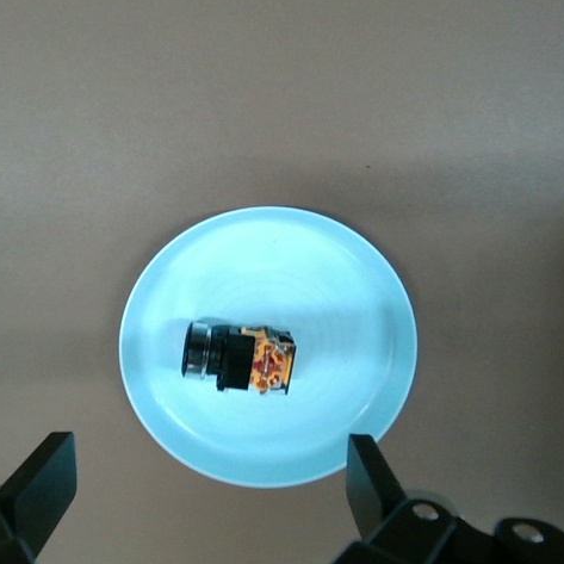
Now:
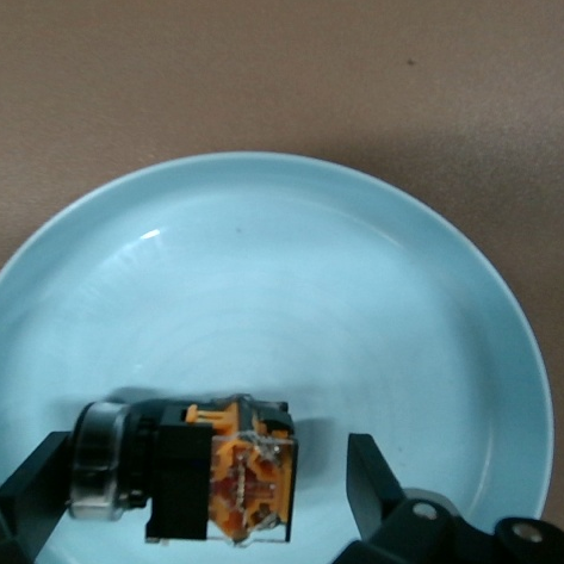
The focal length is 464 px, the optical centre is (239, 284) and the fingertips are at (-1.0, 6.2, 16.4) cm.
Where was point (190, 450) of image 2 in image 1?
[243, 346]
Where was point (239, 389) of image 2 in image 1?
[265, 322]
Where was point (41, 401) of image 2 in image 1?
[160, 320]
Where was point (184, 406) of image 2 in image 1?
[239, 327]
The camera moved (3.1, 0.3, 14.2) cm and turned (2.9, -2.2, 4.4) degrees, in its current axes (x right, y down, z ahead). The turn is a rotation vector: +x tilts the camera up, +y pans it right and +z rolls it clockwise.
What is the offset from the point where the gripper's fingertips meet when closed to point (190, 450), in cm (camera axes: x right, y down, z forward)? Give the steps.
In image 1: (243, 346)
Lens distortion: small
Without the rotation = (243, 346) rotated by (-2.9, 2.2, -4.4) degrees = (267, 369)
Disparity in y = 369 - 450 = -81 px
Pixels from centre = 369 - 284 = 85 px
Depth = (focal length * move down - pixels from centre * move ahead) / disparity = (464 * 0.3 - 85 * 14.2) / (-81) = (139.2 - 1207) / (-81) = -1067.8 / (-81) = 13.2 cm
Right of the camera = (x - centre x) * depth / focal length = (190 - 239) * 13.2 / 464 = -1.4 cm
Down from the camera = (y - centre y) * depth / focal length = (450 - 284) * 13.2 / 464 = 4.7 cm
Offset = (right, down, depth) - fingertips = (-1.4, 4.7, 13.2) - (-1.0, 6.2, 16.4) = (-0.4, -1.5, -3.2) cm
Between the fingers? maybe
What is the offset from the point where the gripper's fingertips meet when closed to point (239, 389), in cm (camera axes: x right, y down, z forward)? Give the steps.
In image 1: (265, 322)
Lens distortion: small
Without the rotation = (265, 322) rotated by (-2.9, 2.2, -4.4) degrees = (287, 343)
Disparity in x = 287 - 239 = 48 px
Pixels from centre = 287 - 239 = 48 px
Depth = (focal length * move right - pixels from centre * move ahead) / disparity = (464 * 3.1 - 48 * 14.2) / 48 = (1438.4 - 681.6) / 48 = 756.8 / 48 = 15.8 cm
Right of the camera = (x - centre x) * depth / focal length = (239 - 239) * 15.8 / 464 = 0.0 cm
Down from the camera = (y - centre y) * depth / focal length = (389 - 284) * 15.8 / 464 = 3.6 cm
Offset = (right, down, depth) - fingertips = (0.0, 3.6, 15.8) - (-1.0, 6.2, 16.4) = (1.0, -2.6, -0.6) cm
Between the fingers? no
